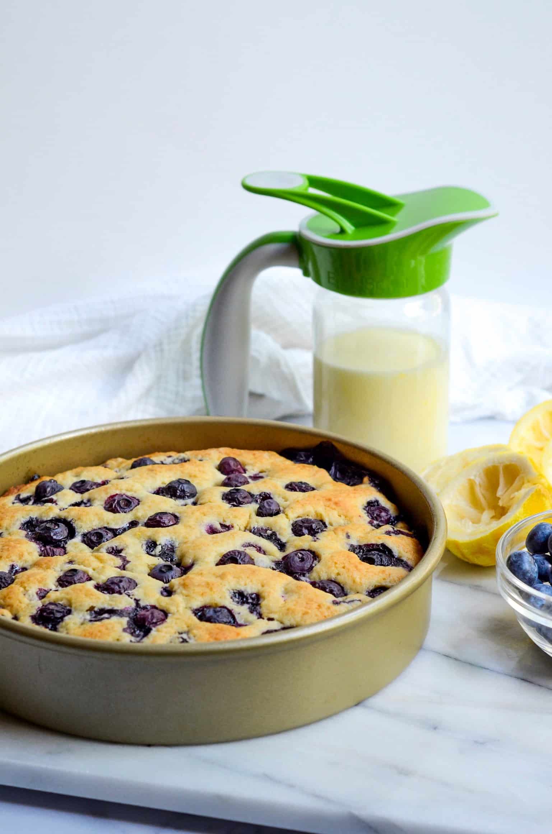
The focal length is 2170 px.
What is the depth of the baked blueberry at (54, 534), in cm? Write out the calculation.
Edge pixels: (33, 532), (75, 532)
True size ≈ 2.1 cm
Size in pixels = 75 − 33 = 42 px
Distance from the camera = focal length × true size ÷ size in pixels = 2170 × 2.1 ÷ 42 = 108.5 cm
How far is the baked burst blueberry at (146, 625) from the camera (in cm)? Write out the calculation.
Edge pixels: (131, 637), (164, 610)
True size ≈ 2.0 cm
Size in pixels = √((164 − 131)² + (637 − 610)²) = 43 px
Distance from the camera = focal length × true size ÷ size in pixels = 2170 × 2.0 ÷ 43 = 100.9 cm
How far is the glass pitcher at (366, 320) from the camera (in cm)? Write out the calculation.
Edge pixels: (466, 188), (405, 465)
True size ≈ 16.1 cm
Size in pixels = √((466 − 405)² + (465 − 188)²) = 284 px
Distance from the camera = focal length × true size ÷ size in pixels = 2170 × 16.1 ÷ 284 = 123.0 cm
